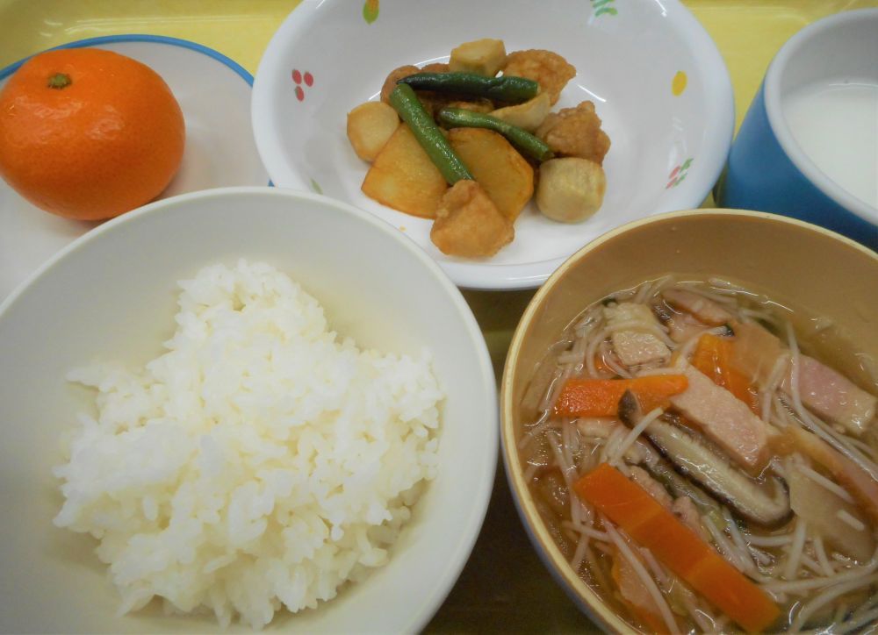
How wide is the bacon slice near column 724, row 420 from the gripper's point of view? Round it. Say it as you would aloud.
Answer:
One centimetre
Length of the carrot stick near column 613, row 392? Round it. Say it as you would aloud.
Answer:
Three centimetres
Measure the width of the glossy potato piece near column 405, row 176 from the image. Round it. Say it as you would aloud.
Answer:
Two centimetres
Between the carrot stick near column 613, row 392 and the deep fried food near column 470, row 223, how far is it? Round it. Say it as you would aloud.
Answer:
Seven centimetres
Longest side of the bacon slice near column 724, row 420 — how long? Round it. Say it as you would aloud.
Answer:
Three centimetres
The deep fried food near column 470, row 223 less wide than 5 centimetres? (yes/no)
Answer:
Yes
Measure longest side of the sliced shiitake mushroom. Round it. Say it as you would aloud.
Answer:
Four centimetres
